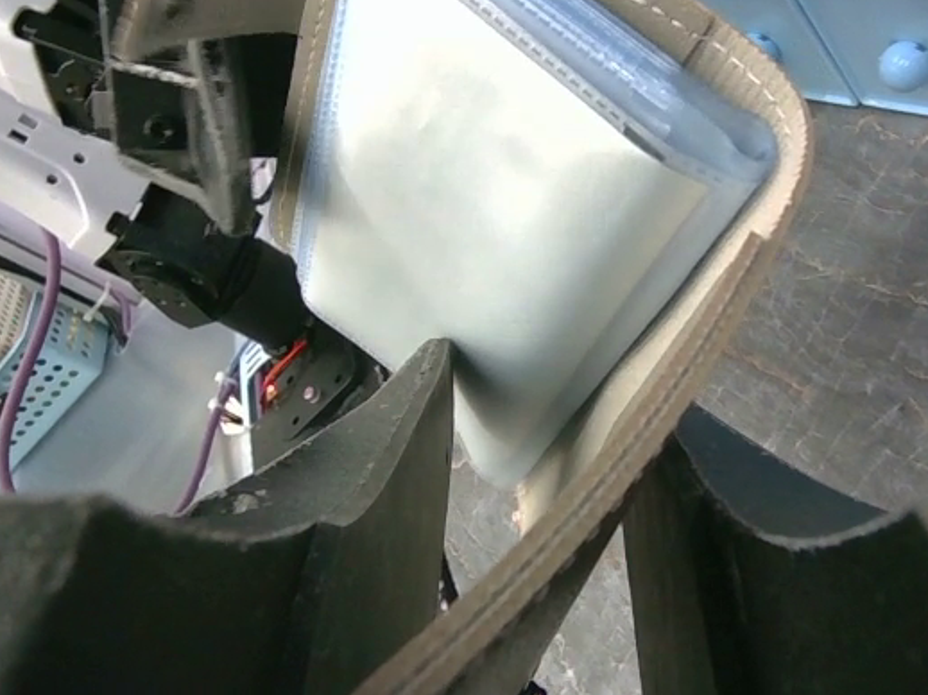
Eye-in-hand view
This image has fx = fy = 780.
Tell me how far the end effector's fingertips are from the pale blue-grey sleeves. I'd put it at 44 mm.
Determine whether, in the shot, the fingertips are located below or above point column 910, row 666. In the shot, the fingertips are above point column 910, row 666.
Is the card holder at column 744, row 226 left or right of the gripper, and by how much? Best guess: 27 mm right.
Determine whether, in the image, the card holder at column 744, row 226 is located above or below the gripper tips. In the image, the card holder at column 744, row 226 is above the gripper tips.
